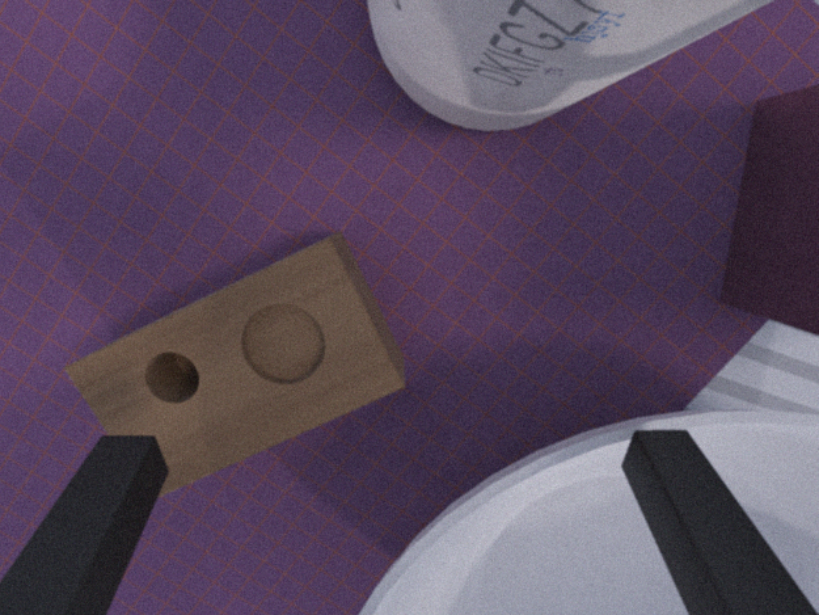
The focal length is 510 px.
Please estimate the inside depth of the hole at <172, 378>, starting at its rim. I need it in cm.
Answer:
1.9
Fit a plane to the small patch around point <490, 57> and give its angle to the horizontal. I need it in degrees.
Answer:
90
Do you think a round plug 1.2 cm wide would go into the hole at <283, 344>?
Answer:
yes
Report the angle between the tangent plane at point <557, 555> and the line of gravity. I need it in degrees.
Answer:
90
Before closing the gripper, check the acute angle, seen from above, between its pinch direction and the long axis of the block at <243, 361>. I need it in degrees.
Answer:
25
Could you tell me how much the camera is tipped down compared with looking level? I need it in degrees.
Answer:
77
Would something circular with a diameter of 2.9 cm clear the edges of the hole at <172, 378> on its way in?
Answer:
no
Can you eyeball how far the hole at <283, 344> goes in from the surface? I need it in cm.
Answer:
0.4
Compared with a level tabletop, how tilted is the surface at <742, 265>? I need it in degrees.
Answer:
90
